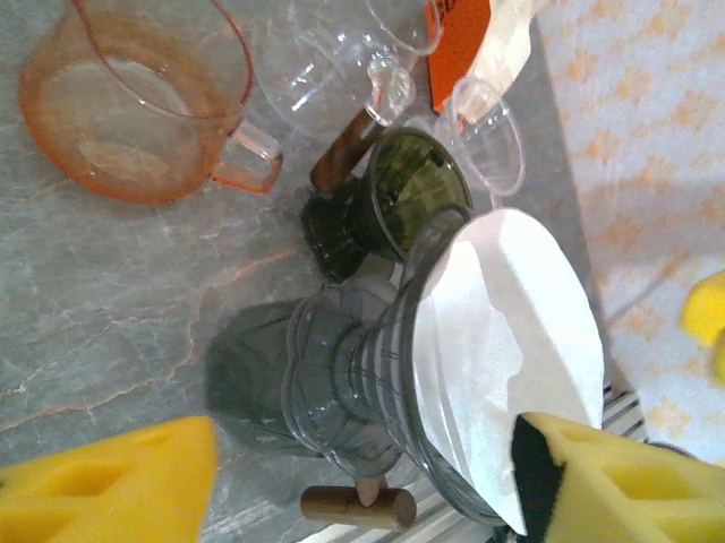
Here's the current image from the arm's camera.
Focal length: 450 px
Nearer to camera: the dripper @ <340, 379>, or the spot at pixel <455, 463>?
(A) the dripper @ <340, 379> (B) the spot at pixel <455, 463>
(B) the spot at pixel <455, 463>
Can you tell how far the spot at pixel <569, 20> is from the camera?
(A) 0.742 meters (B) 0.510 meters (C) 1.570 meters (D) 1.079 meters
(A) 0.742 meters
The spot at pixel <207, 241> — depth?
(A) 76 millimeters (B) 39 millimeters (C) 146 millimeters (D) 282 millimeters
(D) 282 millimeters
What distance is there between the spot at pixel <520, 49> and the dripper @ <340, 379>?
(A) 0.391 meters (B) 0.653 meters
(A) 0.391 meters
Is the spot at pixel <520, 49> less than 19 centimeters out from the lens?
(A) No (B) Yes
(A) No
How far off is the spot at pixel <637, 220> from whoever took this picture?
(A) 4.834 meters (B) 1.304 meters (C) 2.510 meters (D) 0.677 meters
(D) 0.677 meters
